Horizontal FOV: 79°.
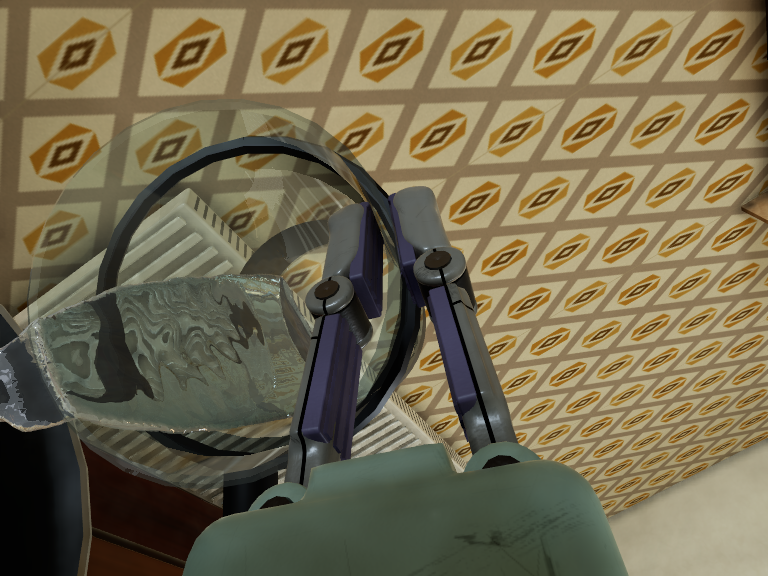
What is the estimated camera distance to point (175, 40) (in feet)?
2.325

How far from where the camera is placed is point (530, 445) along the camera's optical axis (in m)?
1.575

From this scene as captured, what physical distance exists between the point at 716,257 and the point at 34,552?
4.899 ft

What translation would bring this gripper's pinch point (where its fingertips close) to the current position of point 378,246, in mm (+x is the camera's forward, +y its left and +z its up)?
(8, 3, 1)

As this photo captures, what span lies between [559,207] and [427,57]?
17.87 inches

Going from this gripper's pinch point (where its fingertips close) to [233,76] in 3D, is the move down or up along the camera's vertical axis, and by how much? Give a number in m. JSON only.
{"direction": "up", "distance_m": 0.333}

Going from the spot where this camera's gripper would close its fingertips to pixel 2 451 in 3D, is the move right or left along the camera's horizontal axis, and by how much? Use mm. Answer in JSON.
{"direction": "left", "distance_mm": 140}

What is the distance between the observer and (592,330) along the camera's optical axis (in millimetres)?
1304

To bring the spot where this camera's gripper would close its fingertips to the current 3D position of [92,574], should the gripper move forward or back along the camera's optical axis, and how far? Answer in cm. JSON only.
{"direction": "forward", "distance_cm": 13.2}

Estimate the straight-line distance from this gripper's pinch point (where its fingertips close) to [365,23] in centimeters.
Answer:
74.9

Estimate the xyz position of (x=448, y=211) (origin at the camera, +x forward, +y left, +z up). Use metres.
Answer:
(0.984, -0.137, 0.162)

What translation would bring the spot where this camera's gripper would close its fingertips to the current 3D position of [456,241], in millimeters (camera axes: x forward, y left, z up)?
(903, -160, 92)

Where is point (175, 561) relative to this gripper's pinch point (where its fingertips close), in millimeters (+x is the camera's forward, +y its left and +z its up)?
(186, 143, -197)

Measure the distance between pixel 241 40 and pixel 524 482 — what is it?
825 mm

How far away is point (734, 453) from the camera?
6.400 feet

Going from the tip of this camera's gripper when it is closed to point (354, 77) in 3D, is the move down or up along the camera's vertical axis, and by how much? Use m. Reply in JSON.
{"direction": "up", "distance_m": 0.349}

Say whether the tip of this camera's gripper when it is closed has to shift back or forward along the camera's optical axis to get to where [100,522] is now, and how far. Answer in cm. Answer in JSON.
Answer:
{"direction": "forward", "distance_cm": 48.4}

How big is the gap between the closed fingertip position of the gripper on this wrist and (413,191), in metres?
0.018

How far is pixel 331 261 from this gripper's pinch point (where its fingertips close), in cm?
1.8

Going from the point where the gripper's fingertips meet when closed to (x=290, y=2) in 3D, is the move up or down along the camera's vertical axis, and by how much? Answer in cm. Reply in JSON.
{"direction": "up", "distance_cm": 42.8}
